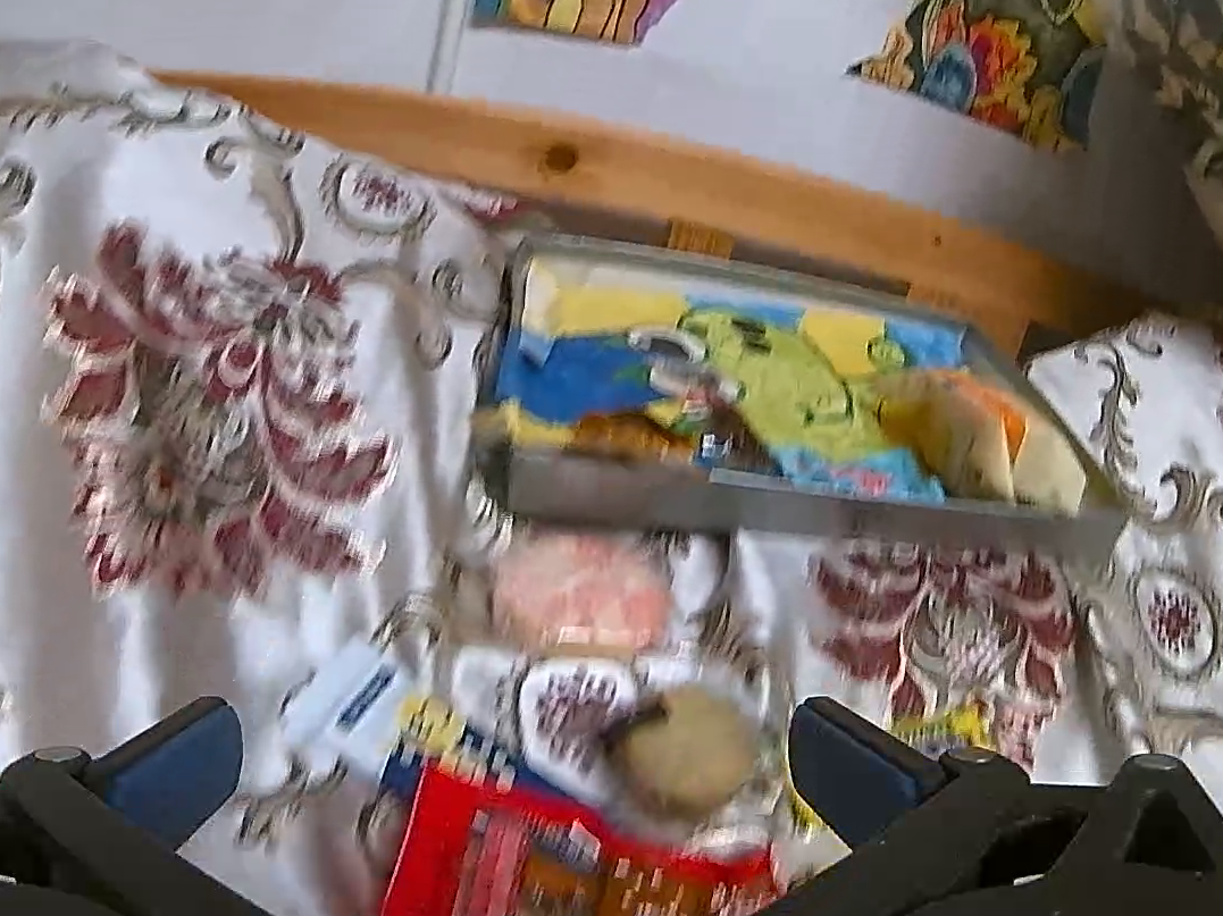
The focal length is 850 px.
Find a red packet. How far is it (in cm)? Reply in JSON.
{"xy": [563, 866], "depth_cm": 25.1}
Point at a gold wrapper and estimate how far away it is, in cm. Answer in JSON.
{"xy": [620, 437], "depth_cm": 37.9}
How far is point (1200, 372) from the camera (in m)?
0.442
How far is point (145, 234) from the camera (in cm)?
31.6
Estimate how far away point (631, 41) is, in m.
0.551
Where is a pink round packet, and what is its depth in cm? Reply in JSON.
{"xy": [580, 594], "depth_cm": 34.4}
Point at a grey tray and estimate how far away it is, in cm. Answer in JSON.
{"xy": [790, 511], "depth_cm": 37.8}
